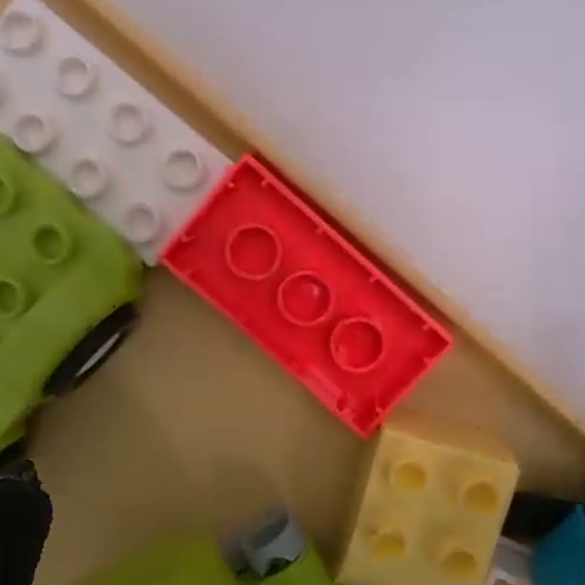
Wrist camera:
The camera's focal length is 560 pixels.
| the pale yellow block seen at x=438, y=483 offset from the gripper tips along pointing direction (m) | 0.025 |
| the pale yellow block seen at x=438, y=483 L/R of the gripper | right |
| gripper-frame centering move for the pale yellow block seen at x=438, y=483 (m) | right by 0.028 and down by 0.023 |
